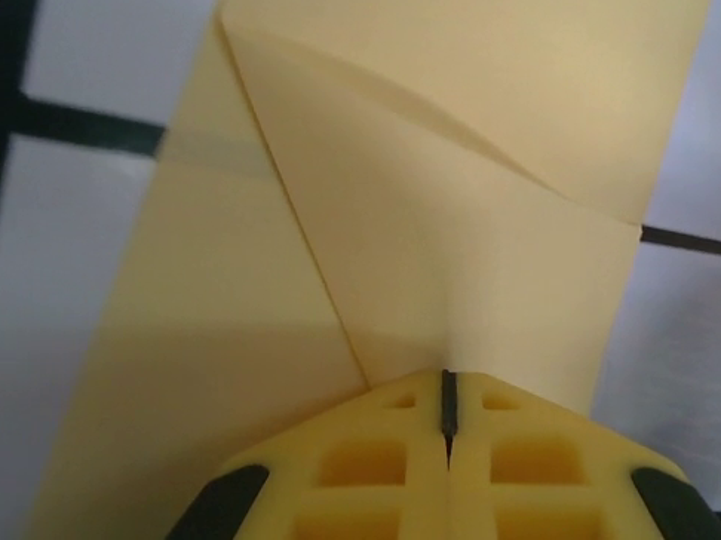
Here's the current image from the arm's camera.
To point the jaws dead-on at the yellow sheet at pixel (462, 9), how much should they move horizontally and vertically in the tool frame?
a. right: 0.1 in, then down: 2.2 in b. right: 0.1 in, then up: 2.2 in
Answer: b.
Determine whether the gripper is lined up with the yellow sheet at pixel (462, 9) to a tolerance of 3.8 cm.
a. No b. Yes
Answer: a.
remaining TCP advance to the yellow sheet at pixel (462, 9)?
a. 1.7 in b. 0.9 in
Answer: b.
